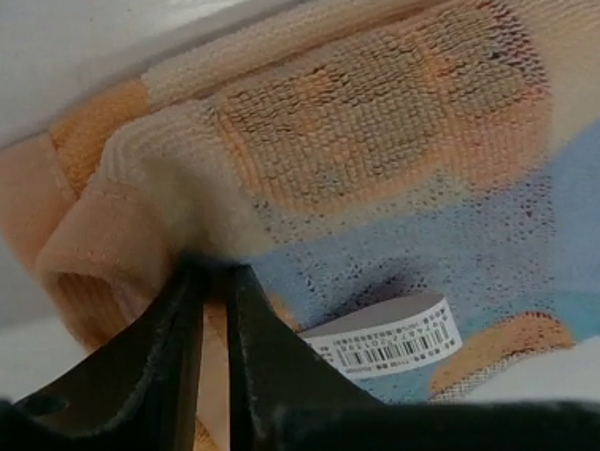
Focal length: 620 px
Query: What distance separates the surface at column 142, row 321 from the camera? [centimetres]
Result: 10.6cm
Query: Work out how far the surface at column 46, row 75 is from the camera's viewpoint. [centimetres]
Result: 11.3cm
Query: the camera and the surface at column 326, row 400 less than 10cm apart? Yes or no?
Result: Yes
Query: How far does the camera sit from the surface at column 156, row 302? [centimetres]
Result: 11.6cm
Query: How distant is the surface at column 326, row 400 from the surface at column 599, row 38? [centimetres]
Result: 10.6cm
